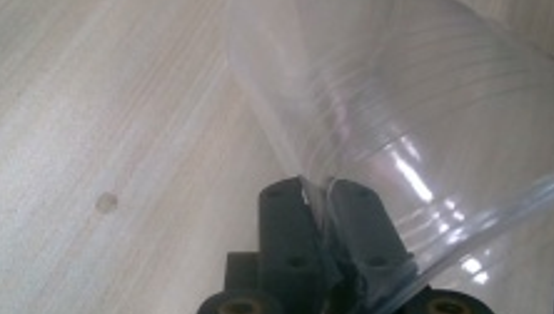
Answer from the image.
Relative to the camera, pixel (x=298, y=46) sits at a depth of 11 cm.
Pixel (x=165, y=237) sits 16 cm from the camera.
Relative to the camera, pixel (x=31, y=280) sits at a depth of 14 cm.
